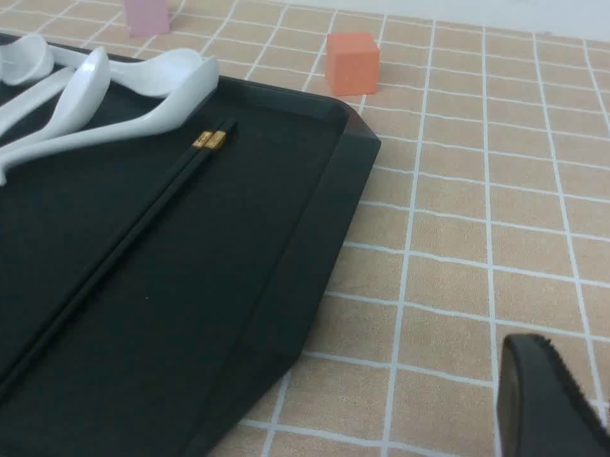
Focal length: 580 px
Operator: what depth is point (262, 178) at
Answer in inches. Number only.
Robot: 15.7
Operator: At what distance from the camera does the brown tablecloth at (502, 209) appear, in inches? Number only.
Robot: 15.0
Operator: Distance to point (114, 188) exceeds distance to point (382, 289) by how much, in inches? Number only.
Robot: 2.4
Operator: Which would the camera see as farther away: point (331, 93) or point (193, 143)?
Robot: point (331, 93)
